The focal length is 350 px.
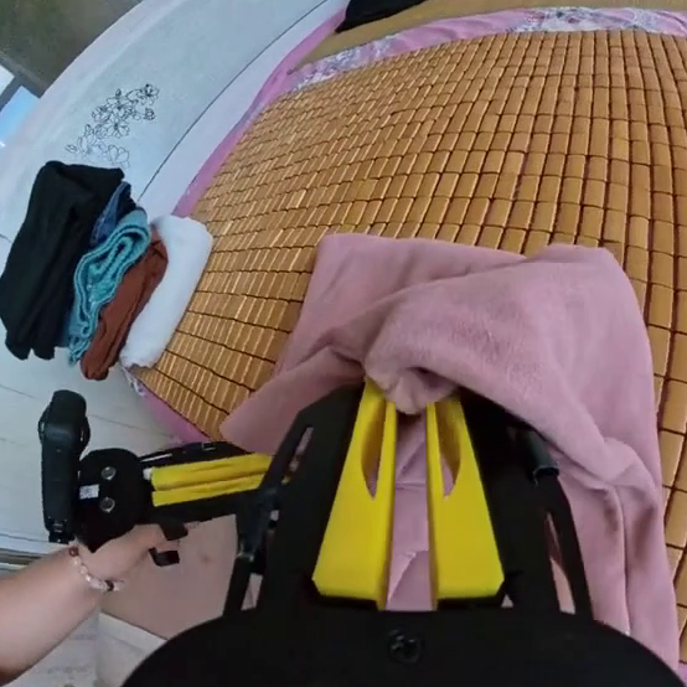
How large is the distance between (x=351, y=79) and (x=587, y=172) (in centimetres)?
65.4

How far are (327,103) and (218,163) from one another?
0.39 metres

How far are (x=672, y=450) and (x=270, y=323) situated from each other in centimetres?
46.2

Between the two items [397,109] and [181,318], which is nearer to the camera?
[397,109]

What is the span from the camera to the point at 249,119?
96.8 cm

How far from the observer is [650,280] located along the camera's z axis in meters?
0.23

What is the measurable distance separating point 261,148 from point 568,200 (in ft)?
2.41

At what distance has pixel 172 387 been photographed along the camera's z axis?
0.57 meters

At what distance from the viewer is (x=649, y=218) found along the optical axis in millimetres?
244

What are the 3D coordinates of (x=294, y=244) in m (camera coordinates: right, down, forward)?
(-0.075, -0.146, 0.511)

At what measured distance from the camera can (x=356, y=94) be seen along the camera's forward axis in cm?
65.3

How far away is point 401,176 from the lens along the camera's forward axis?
0.45 metres

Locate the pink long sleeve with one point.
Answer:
(517, 325)

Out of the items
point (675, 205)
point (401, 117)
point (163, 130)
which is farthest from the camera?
point (163, 130)

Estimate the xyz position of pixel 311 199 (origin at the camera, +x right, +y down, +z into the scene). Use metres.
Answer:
(-0.056, -0.233, 0.546)

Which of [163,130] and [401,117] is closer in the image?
[401,117]

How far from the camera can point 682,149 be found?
0.778ft

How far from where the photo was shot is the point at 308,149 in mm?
638
